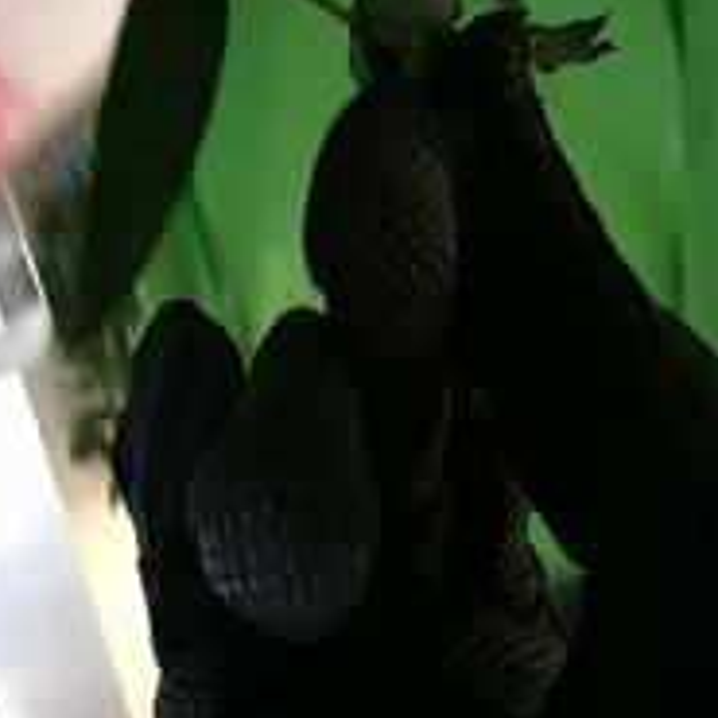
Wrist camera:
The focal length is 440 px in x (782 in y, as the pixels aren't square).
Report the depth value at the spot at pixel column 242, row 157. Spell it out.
One hundred twenty-six centimetres

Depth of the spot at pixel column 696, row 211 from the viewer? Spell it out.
One hundred seventeen centimetres

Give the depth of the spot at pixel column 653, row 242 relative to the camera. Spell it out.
One hundred eighteen centimetres

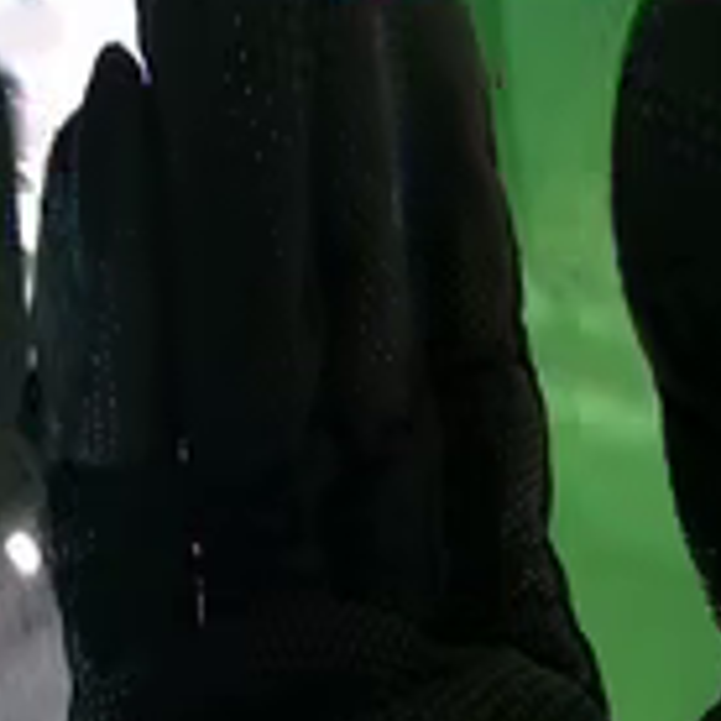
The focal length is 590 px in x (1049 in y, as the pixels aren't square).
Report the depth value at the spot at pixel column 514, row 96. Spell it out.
One hundred twenty-eight centimetres

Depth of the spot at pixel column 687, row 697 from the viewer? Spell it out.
One hundred twenty-six centimetres

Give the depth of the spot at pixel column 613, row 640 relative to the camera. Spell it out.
One hundred thirty-two centimetres

